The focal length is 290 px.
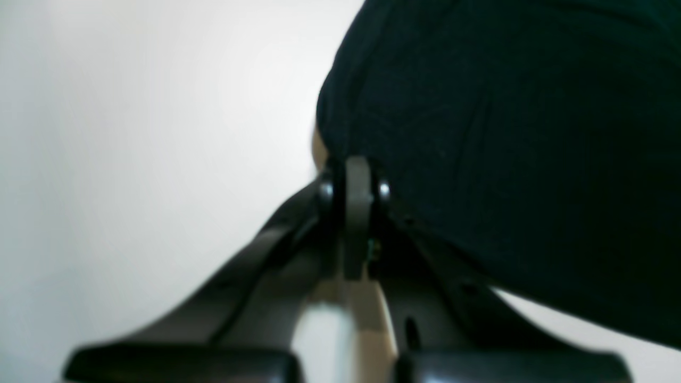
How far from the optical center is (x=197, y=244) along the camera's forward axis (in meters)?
0.13

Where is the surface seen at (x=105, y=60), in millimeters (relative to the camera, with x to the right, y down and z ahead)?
(-130, -73, 154)

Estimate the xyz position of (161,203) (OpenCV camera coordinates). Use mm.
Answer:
(-85, 4, 133)

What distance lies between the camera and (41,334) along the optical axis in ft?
0.38

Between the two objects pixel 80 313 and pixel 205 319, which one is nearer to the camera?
pixel 205 319

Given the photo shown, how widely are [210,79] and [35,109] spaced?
0.294 feet

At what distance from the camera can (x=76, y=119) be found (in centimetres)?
14.4

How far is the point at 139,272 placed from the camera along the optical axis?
0.406 ft

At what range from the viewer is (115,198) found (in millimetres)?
133

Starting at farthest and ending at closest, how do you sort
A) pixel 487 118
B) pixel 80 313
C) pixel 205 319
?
pixel 487 118, pixel 80 313, pixel 205 319

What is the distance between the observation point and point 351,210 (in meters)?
0.10

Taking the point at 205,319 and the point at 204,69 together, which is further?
the point at 204,69

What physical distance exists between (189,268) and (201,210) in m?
0.03

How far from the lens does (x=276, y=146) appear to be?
0.14 meters

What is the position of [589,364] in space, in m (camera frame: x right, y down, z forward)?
(0.033, 0.023, 0.039)

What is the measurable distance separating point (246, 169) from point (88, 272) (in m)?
0.08

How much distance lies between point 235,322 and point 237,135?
0.11 meters

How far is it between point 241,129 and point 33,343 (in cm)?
12.4

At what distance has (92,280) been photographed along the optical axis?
0.401 feet

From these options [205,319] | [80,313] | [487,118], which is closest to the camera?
[205,319]

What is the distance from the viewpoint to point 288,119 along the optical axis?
14.8 cm

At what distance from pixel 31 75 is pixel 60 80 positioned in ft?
0.06
